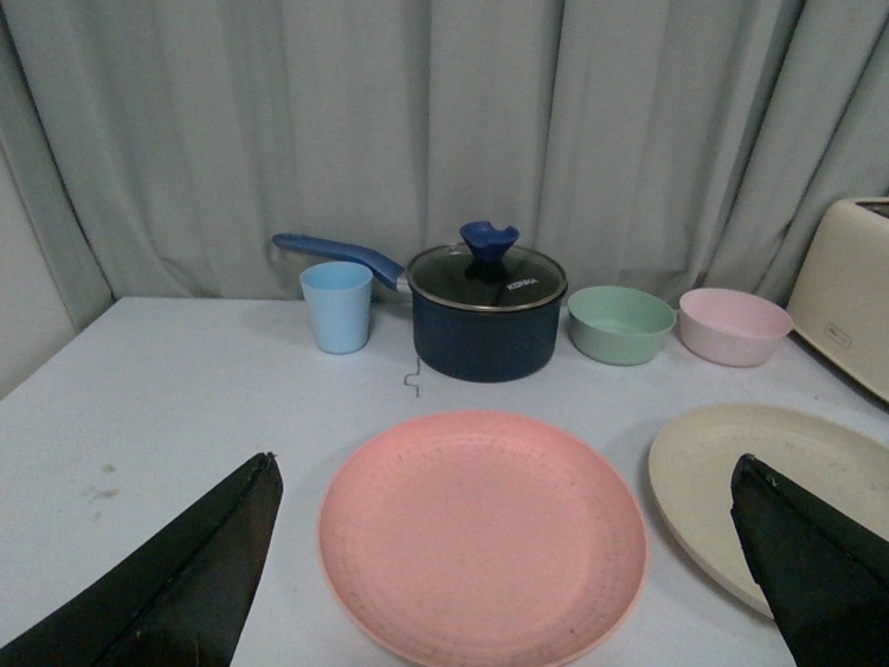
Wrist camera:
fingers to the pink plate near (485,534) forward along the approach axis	20.7 cm
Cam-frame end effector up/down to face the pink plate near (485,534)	down
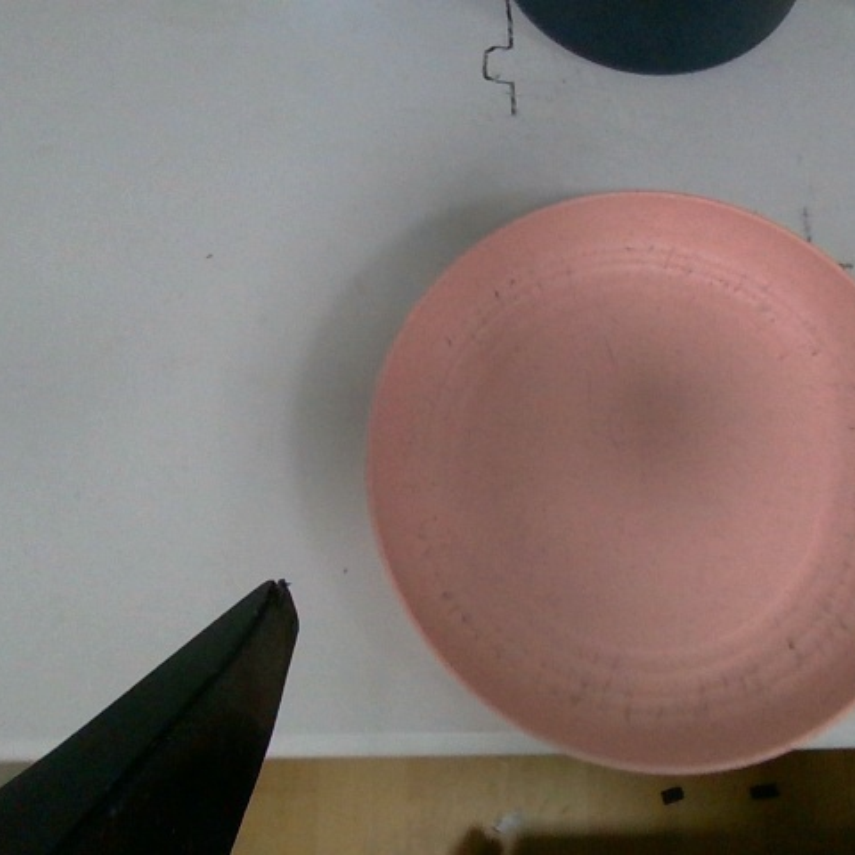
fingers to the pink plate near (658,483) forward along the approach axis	16.9 cm
